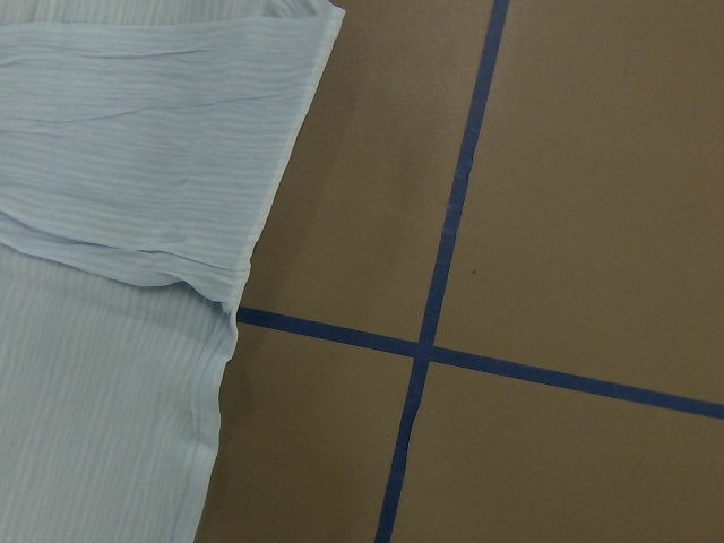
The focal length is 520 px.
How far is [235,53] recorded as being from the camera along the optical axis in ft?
1.054

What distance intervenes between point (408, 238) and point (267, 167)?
0.098m

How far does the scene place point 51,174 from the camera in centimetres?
31.4

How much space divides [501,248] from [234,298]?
17.1 cm

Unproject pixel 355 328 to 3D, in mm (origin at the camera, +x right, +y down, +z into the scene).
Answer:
(-5, 37, 330)

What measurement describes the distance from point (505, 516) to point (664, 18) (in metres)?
0.345

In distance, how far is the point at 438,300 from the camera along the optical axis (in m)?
0.334

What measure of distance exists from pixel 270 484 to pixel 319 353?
0.086 metres

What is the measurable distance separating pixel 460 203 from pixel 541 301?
8.2 cm

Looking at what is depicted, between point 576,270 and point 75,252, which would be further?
point 576,270

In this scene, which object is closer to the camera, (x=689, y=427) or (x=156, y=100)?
(x=156, y=100)

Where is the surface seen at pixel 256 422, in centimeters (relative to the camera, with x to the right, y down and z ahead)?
(-6.6, 9.4, 32.3)

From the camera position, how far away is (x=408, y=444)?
331 mm

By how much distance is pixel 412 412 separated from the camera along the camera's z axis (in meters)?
0.331

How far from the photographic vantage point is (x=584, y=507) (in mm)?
340

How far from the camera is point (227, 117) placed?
0.319 metres

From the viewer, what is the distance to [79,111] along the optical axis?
316 mm

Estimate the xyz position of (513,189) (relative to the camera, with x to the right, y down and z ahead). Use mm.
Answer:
(97, -52, 339)

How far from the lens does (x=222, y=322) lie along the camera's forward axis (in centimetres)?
31.9

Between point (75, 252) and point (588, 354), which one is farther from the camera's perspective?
point (588, 354)

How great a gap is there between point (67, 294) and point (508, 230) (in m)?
0.275
